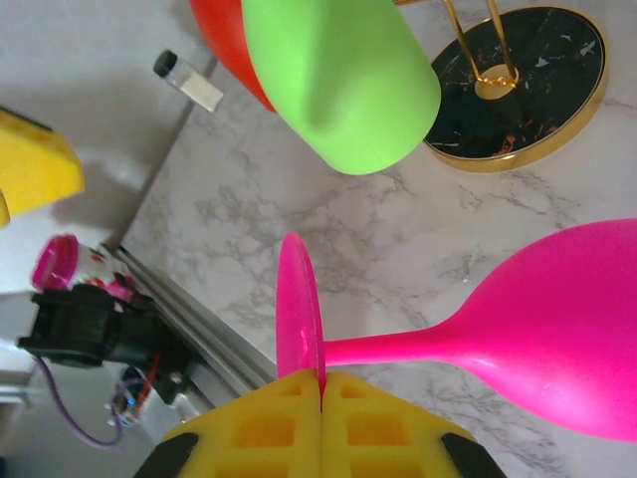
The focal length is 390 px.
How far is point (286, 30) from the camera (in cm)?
16.1
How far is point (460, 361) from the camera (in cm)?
12.8
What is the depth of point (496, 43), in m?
0.349
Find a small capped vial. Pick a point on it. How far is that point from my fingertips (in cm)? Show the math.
Where the fingertips would meet: at (320, 393), depth ≈ 9.3 cm
Small capped vial: at (188, 80), depth ≈ 60.9 cm
Ahead = object depth − fingertip depth = 60.9 − 9.3 = 51.6 cm
Right of the fingertips ≈ -20.3 cm
Down from the fingertips ≈ -28.9 cm
Straight-line distance = √(ahead² + right² + down²) = √(51.6² + (-20.3)² + (-28.9)²) = 62.5 cm
